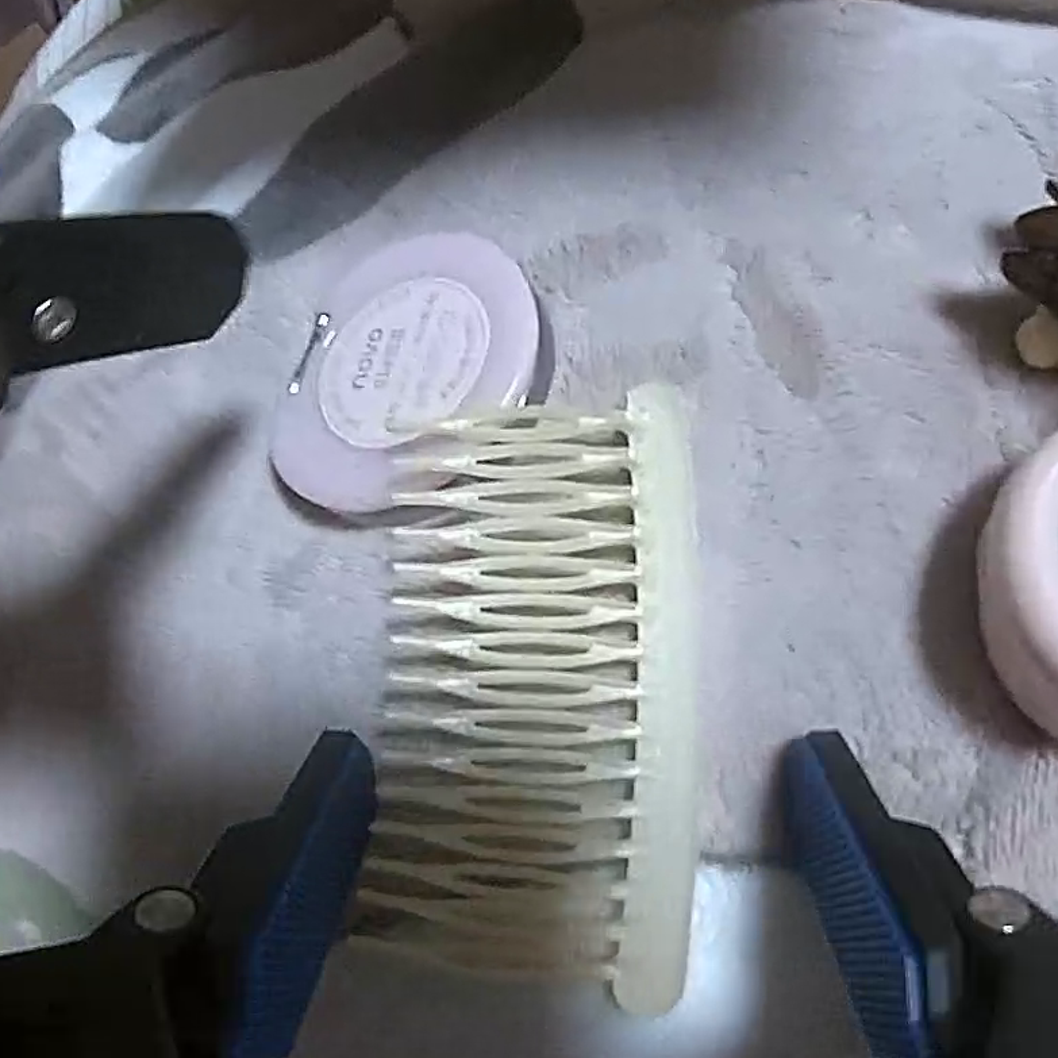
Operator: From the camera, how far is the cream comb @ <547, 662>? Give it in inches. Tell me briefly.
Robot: Along the camera's viewing axis, the cream comb @ <547, 662> is 4.6 inches out.
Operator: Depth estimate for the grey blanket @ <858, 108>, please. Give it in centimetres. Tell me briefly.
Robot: Looking through the camera, the grey blanket @ <858, 108> is about 15.0 centimetres away.
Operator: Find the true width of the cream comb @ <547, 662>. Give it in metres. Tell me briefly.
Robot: The estimated width of the cream comb @ <547, 662> is 0.046 metres.
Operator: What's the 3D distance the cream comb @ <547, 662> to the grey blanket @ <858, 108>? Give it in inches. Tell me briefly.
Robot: The 3D distance between the cream comb @ <547, 662> and the grey blanket @ <858, 108> comes to 4.9 inches.
